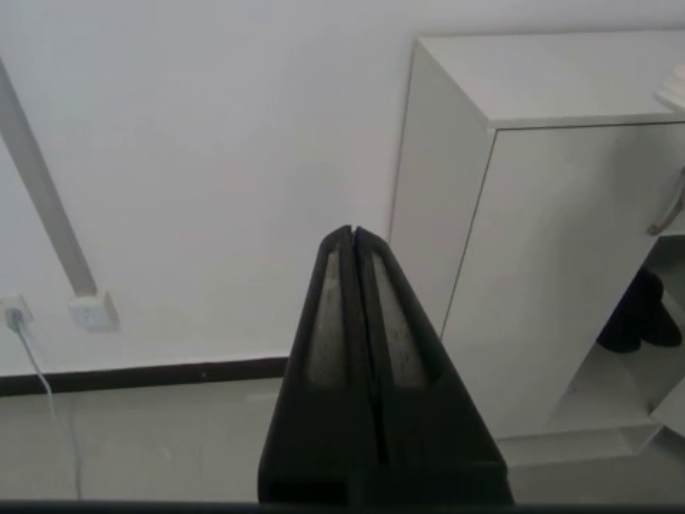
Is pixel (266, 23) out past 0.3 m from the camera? yes
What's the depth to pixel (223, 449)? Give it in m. around 1.069 m
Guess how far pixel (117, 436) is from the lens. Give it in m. around 1.067 m
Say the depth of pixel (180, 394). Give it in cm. around 114.7 cm
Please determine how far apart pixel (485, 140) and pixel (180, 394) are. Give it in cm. around 97.1 cm
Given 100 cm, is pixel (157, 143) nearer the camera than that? yes
